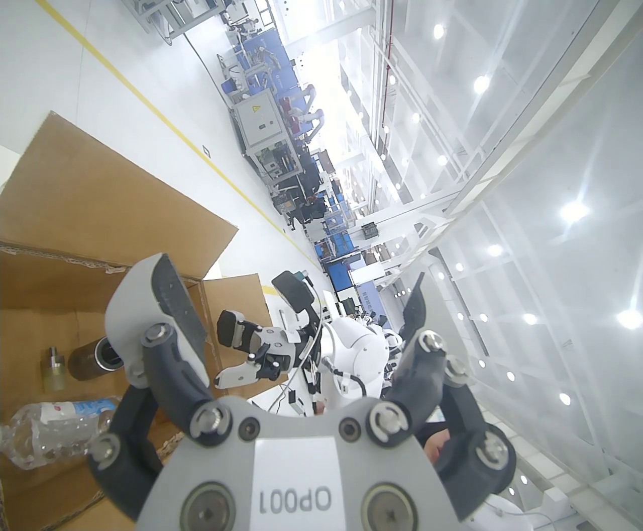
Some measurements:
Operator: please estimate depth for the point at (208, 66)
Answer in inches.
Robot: 155.8 inches or so.
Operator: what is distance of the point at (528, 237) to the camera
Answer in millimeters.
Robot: The camera is 5129 millimeters from the point at (528, 237).
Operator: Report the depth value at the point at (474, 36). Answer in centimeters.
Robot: Roughly 403.6 centimeters from the viewpoint.
